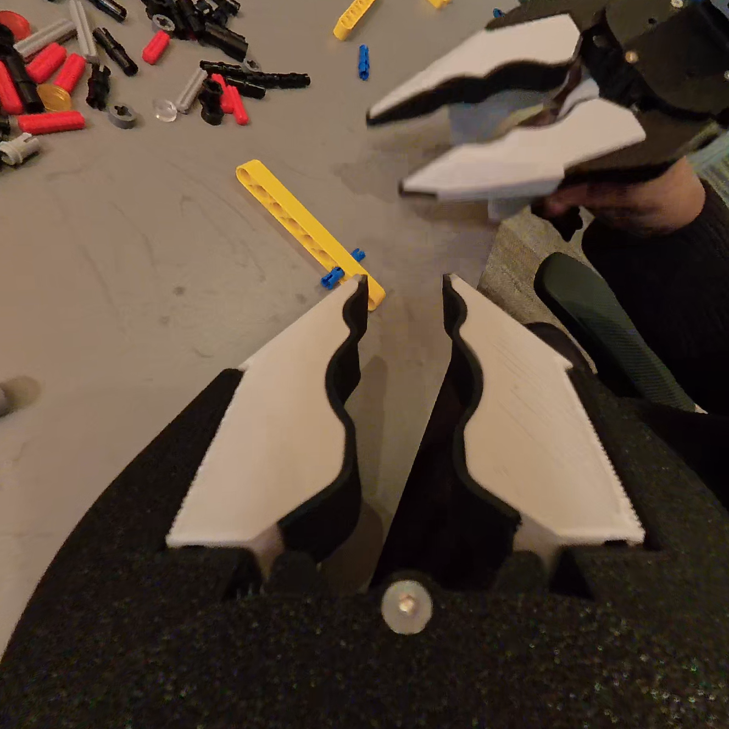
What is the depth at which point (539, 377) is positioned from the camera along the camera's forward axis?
0.089m

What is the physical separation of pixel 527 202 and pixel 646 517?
175 mm

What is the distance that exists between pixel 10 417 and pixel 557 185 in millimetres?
188

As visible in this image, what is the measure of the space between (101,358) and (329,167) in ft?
0.392

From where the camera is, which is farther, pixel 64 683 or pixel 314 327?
pixel 314 327

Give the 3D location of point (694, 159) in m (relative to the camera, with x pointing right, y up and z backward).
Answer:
(2.497, 1.553, -2.912)

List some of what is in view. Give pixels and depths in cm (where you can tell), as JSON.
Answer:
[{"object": "grey desk", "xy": [122, 311], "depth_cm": 13.2}, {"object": "shorter yellow beam", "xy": [357, 10], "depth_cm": 23.2}, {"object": "short blue peg", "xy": [334, 278]}]

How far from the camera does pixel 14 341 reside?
11.8 centimetres

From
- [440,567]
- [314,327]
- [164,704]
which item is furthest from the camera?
[440,567]

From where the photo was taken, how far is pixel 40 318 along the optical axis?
122 mm

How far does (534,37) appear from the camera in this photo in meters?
0.172

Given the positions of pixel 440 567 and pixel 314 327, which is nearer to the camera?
pixel 314 327

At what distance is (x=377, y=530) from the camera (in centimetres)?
14.7

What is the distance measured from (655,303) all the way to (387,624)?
1.116 feet

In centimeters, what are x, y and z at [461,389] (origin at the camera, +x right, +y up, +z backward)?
(2.4, -0.5, -10.3)

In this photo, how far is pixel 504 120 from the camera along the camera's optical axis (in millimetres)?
208

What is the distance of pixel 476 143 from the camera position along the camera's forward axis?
22.3 cm

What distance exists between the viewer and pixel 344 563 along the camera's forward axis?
0.457 feet
